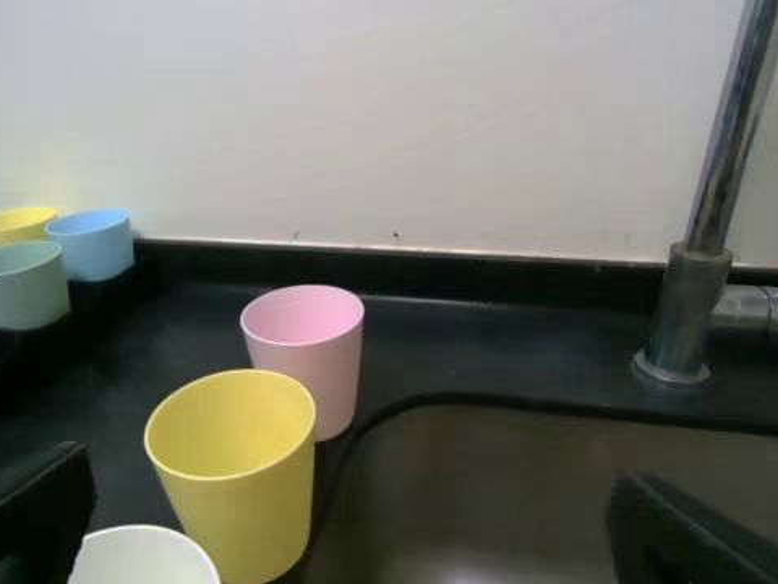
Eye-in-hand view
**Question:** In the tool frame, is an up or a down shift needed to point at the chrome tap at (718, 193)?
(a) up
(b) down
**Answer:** (b) down

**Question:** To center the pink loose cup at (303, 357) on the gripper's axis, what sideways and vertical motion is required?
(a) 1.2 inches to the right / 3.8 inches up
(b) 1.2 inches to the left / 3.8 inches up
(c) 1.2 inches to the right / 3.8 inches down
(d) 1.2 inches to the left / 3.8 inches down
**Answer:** (d) 1.2 inches to the left / 3.8 inches down

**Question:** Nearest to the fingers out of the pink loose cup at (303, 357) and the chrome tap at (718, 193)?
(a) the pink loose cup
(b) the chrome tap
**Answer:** (a) the pink loose cup

